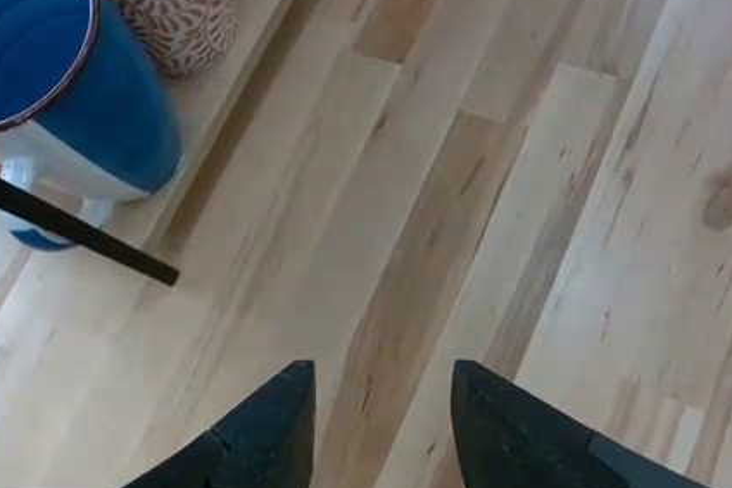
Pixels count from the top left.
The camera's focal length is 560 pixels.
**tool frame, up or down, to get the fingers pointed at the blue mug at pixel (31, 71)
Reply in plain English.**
Move up.

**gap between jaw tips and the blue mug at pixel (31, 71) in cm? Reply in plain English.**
I estimate 25 cm.

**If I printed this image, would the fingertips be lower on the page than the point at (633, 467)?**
No.

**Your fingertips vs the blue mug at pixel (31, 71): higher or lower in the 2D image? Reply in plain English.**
In the 2D image, the fingertips appear lower than the blue mug at pixel (31, 71).

